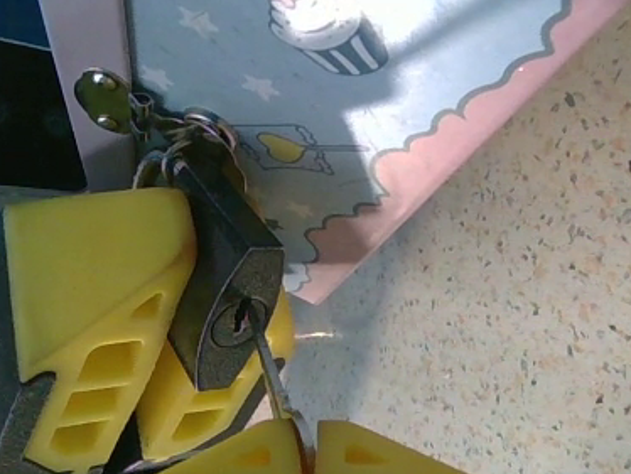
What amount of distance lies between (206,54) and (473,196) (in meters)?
0.141

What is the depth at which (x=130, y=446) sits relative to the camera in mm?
157

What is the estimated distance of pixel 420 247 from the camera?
0.262m

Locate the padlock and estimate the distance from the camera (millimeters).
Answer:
(223, 290), 118 millimeters

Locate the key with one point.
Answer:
(269, 377)

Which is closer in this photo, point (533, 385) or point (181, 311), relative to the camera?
point (181, 311)

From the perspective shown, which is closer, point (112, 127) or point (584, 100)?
point (112, 127)

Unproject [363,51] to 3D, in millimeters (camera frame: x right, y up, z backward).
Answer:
(7, 27, -94)

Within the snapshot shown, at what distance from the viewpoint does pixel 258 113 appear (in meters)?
0.115

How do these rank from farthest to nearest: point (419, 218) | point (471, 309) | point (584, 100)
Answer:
1. point (419, 218)
2. point (471, 309)
3. point (584, 100)

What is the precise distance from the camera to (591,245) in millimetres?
176

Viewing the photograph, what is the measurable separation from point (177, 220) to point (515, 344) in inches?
5.03

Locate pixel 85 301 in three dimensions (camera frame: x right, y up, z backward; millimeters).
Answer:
(-41, -11, -116)

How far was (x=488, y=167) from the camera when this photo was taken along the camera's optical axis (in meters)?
0.220

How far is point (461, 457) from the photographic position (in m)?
0.235

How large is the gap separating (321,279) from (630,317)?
78mm

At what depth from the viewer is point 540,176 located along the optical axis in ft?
0.641

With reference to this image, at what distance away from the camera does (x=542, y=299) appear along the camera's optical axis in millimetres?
195

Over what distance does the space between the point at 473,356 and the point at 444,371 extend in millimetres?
21
